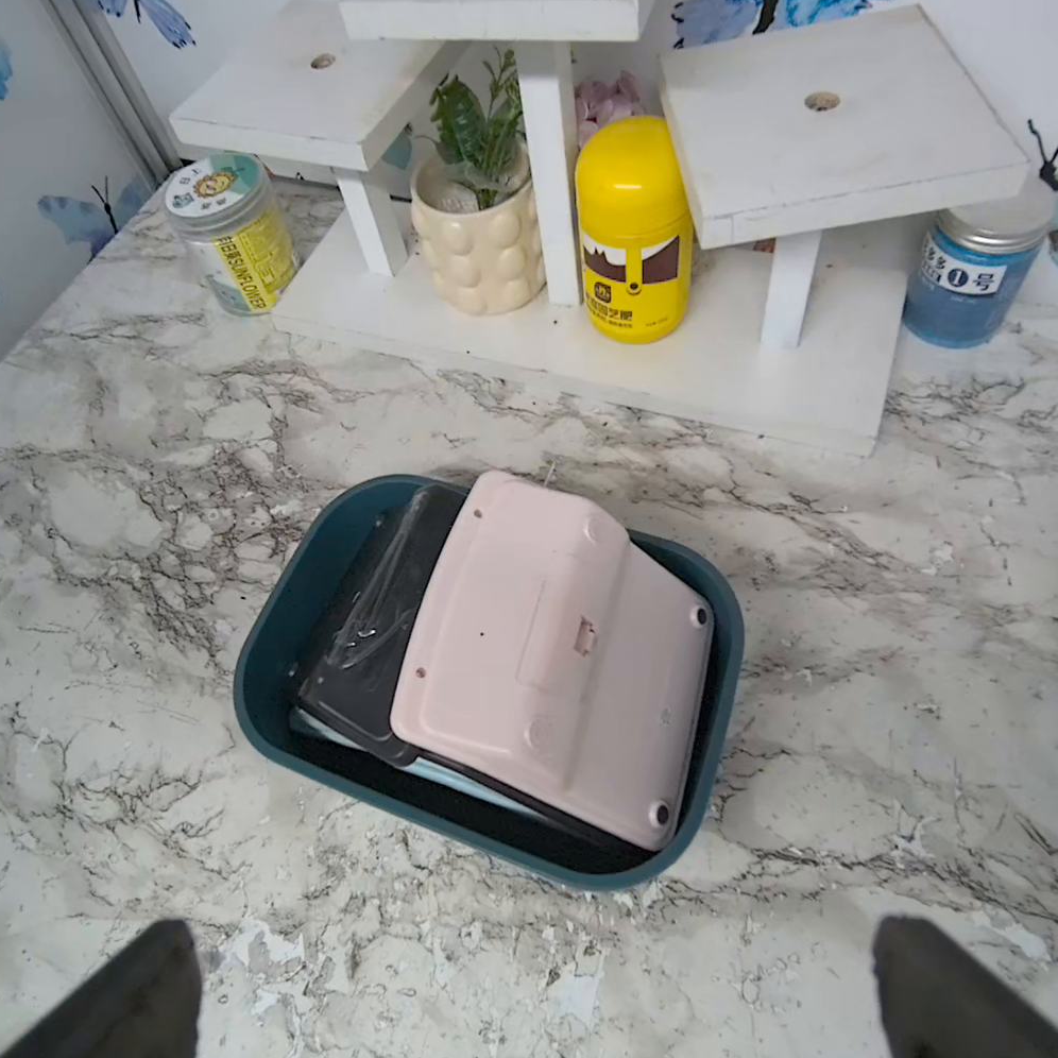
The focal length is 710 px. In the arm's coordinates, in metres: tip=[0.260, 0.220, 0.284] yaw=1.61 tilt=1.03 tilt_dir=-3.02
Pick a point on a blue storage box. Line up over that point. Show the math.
Blue storage box: pixel (262, 675)
Where the gripper would land: (606, 1026)
Offset right in the image ≈ -0.170 m
Offset up in the image ≈ 0.147 m
Image right, in the arm's axes = (cos(yaw), sin(yaw)) = (cos(1.61), sin(1.61)) = (-0.039, 0.999)
Image up, in the arm's axes = (-sin(yaw), cos(yaw)) = (-0.999, -0.039)
Move = offset right × image right + offset up × image up = -0.170 × (-0.039, 0.999) + 0.147 × (-0.999, -0.039) = (-0.140, -0.176) m
New position = tip + move = (0.260, 0.220) + (-0.140, -0.176) = (0.120, 0.044) m
Length of the move = √((-0.140)² + (-0.176)²) = 0.225 m
Lined up to begin with (within 0.02 m)? 0.225 ≥ 0.02, so no
